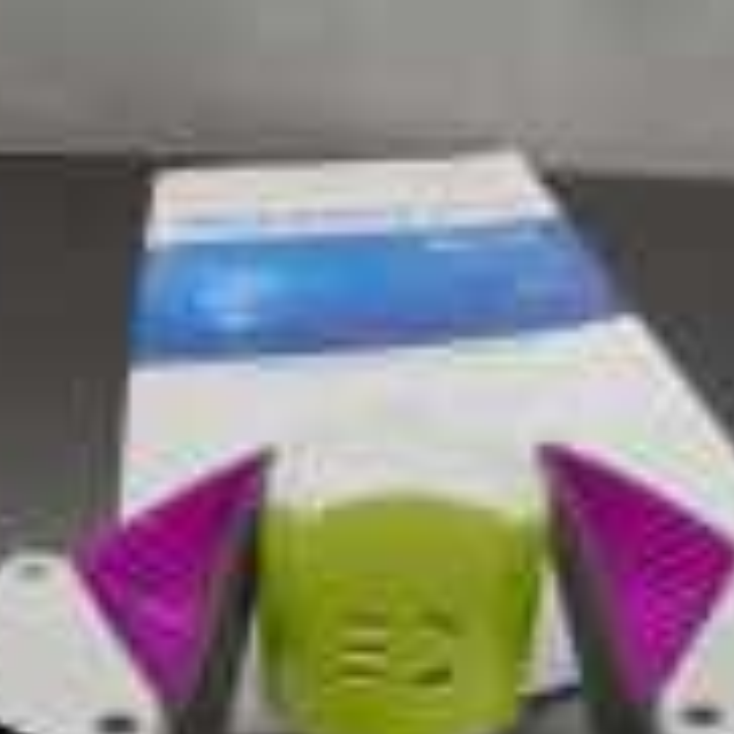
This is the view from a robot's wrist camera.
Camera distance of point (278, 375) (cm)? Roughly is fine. 27 centimetres
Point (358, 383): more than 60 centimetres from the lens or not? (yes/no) no
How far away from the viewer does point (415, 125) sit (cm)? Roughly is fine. 42 centimetres
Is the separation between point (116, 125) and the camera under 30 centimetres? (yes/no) no
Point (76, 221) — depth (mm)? 377 millimetres
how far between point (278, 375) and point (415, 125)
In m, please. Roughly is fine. 0.22 metres
